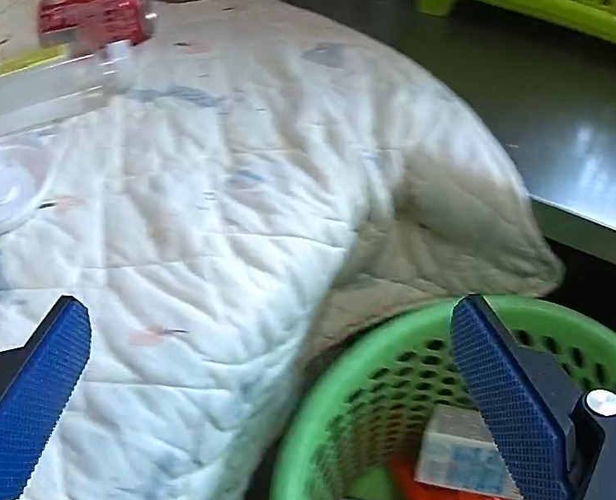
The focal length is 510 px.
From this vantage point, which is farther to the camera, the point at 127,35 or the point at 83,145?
the point at 127,35

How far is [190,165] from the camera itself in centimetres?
33.1

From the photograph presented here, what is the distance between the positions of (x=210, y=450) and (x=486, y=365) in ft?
0.724

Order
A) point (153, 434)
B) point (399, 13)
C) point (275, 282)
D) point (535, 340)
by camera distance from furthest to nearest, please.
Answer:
point (399, 13)
point (535, 340)
point (275, 282)
point (153, 434)

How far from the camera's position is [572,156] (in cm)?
34.6

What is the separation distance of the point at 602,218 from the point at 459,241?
4.43 inches

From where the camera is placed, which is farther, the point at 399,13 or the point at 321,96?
the point at 399,13

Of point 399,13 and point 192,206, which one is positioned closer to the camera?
point 192,206

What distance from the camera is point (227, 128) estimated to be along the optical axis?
35.7cm

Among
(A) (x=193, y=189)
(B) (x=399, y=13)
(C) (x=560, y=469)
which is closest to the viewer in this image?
(C) (x=560, y=469)

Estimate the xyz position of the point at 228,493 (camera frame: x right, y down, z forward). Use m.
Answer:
(-0.052, 0.178, 0.334)

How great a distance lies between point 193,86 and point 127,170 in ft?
0.348

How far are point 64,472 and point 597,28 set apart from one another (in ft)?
1.730

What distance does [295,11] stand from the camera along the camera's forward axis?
49.1 cm

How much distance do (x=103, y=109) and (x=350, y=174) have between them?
0.697 ft

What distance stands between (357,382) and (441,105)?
208mm

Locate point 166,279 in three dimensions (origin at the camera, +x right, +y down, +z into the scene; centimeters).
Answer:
(-7.7, 1.8, 27.3)

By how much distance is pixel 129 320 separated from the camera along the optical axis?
257 millimetres

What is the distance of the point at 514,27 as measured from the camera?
1.570 feet

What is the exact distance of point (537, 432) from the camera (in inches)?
2.96

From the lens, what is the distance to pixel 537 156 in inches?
13.63

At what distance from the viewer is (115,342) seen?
24.8cm

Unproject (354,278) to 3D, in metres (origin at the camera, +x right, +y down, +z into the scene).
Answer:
(0.040, 0.025, 0.441)
